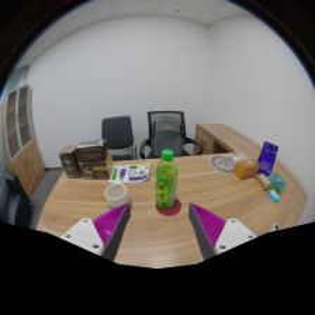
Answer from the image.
Tell me the distance from the camera to the table located at (211, 190). Give it in cm. Answer: 45.7 cm
i need the depth for the capped green plastic bottle located at (168, 179)
Give it in cm. Answer: 33.1 cm
For the spot at pixel (148, 121) and the white cup located at (116, 194), whose distance to the camera is larger? Answer: The spot at pixel (148, 121)
distance from camera to the spot at pixel (78, 125) (cm)? Answer: 151.0 cm
Checking: how far is the spot at pixel (162, 78) from my camera right now (cm)? Answer: 139.1 cm
How much distance separates the camera from the spot at pixel (141, 151) (cm)? Answer: 115.3 cm
What's the range from the camera to the spot at pixel (125, 200) (cm)? Answer: 35.5 cm
